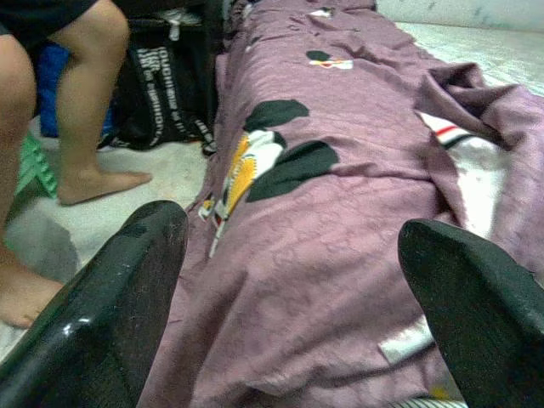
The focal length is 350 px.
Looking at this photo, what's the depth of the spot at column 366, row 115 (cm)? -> 47.2 cm.
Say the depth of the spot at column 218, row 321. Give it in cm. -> 26.6 cm.
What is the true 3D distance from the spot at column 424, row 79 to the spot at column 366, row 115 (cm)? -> 14.0 cm.
